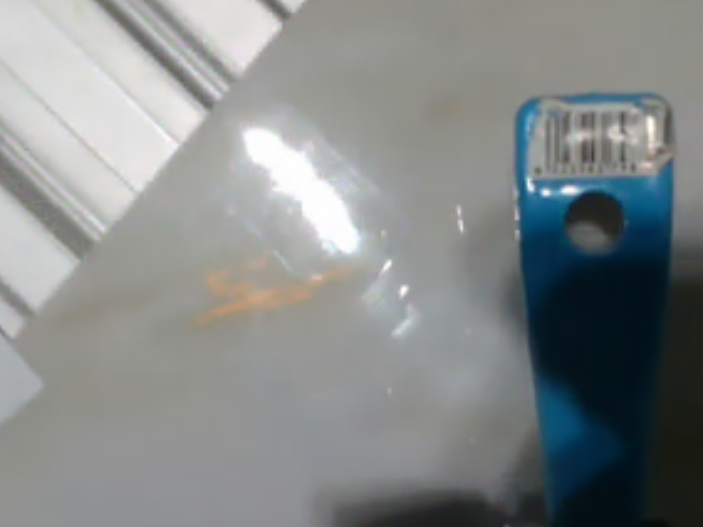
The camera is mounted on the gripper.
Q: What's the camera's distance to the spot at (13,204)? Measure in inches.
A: Estimated at 10.2in.
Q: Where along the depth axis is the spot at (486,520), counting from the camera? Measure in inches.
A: The depth is 10.0in.
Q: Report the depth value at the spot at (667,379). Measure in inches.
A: Roughly 9.9in from the viewpoint.
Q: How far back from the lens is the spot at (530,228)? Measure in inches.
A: Somewhere near 5.3in.
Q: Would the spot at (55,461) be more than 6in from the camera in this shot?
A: yes
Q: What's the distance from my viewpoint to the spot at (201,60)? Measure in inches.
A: Estimated at 10.1in.
